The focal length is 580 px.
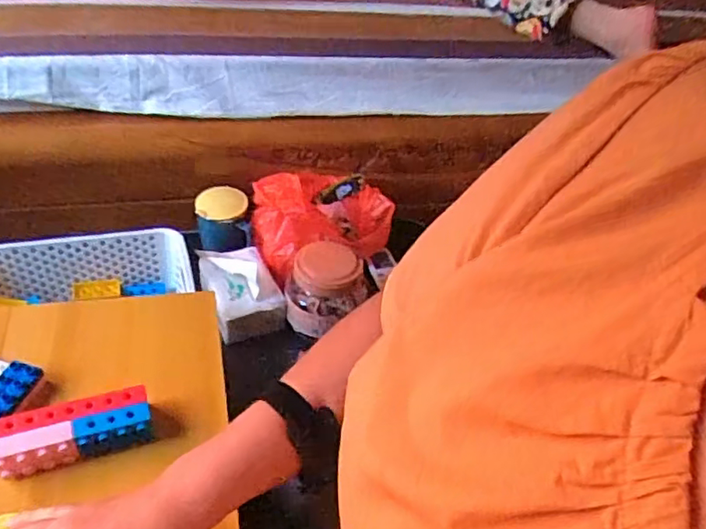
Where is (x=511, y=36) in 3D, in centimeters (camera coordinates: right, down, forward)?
(29.0, -41.7, 110.6)

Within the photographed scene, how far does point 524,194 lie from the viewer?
0.860ft

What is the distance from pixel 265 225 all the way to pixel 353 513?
0.652 metres

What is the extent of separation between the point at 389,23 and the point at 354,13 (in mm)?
67

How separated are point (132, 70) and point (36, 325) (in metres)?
0.468

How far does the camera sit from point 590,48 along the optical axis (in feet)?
3.633

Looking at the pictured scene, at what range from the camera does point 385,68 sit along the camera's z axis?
3.312 ft

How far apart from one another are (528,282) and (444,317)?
0.050 meters

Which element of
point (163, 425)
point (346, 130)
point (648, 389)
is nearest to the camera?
point (648, 389)

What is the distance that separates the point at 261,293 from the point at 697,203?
2.224 feet

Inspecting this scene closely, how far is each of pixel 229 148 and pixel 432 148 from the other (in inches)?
14.16

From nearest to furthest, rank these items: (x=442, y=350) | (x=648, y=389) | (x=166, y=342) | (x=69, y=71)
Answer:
(x=648, y=389), (x=442, y=350), (x=166, y=342), (x=69, y=71)

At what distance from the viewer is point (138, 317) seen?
61.2 centimetres

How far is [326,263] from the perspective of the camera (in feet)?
2.663

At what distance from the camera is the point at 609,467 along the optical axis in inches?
7.66

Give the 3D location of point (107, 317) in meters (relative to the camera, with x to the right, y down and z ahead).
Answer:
(-0.260, 0.056, 0.607)

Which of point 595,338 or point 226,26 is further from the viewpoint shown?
point 226,26

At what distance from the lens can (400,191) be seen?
3.465ft

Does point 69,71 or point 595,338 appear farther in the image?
point 69,71

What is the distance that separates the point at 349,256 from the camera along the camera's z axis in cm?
82.4

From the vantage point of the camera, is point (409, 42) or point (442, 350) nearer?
point (442, 350)

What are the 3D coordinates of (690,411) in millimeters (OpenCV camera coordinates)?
(103, 45, 182)

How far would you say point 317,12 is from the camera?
41.69 inches
